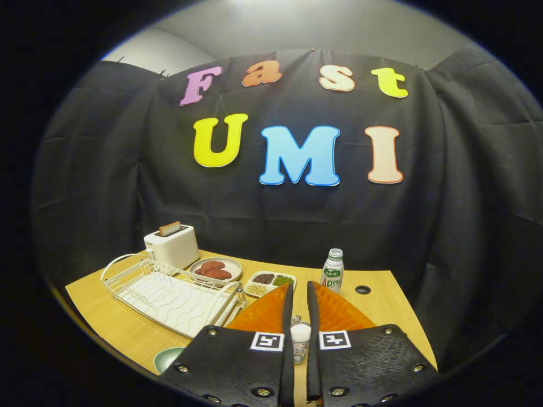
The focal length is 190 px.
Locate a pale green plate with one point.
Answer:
[167, 359]

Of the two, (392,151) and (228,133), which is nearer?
(392,151)

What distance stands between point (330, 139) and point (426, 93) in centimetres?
66.2

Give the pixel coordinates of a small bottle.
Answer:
(333, 271)

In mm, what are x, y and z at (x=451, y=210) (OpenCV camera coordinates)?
(744, 21, 505)

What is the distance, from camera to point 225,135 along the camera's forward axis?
836 millimetres

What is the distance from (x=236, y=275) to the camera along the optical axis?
2.030ft

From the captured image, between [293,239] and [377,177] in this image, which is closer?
[377,177]

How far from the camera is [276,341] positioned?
0.054 m

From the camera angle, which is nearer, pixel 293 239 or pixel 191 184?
pixel 293 239

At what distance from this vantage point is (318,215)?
77.0 centimetres

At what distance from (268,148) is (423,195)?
0.741 meters

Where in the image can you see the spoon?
(300, 333)

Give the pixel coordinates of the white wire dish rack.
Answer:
(173,294)

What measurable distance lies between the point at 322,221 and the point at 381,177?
1.116 feet

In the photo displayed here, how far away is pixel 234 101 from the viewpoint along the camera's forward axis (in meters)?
0.813

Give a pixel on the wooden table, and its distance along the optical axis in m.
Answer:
(382,305), 0.397 m

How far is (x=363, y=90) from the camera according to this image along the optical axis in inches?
25.80

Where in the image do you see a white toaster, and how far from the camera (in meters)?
[173,246], 0.594 meters

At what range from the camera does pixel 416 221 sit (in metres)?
0.639

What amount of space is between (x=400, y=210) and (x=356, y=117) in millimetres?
521

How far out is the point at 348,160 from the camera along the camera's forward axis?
715mm

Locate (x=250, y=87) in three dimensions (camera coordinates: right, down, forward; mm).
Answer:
(-140, -690, 787)
